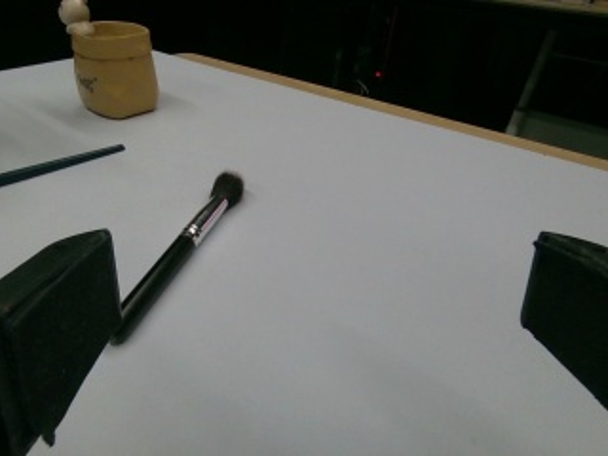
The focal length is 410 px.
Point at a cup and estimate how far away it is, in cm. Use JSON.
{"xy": [113, 63], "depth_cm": 38.0}
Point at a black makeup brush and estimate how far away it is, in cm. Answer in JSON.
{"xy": [228, 185], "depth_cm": 27.7}
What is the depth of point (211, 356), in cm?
18.3
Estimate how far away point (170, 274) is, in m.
0.215
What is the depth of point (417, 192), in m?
0.313
